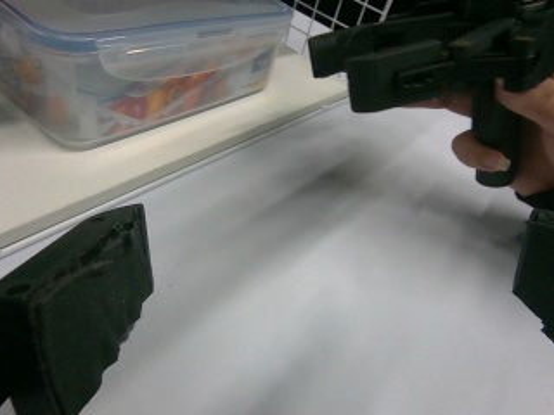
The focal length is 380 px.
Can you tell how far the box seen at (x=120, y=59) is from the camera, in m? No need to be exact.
approximately 0.20 m
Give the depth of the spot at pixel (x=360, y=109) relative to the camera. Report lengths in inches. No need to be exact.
approximately 6 in
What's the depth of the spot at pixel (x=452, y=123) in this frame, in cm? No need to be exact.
approximately 43 cm
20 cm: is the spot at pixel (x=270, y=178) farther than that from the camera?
yes
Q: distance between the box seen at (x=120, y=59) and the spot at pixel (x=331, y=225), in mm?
approximately 157 mm
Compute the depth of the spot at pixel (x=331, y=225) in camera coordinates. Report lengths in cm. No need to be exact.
approximately 25 cm
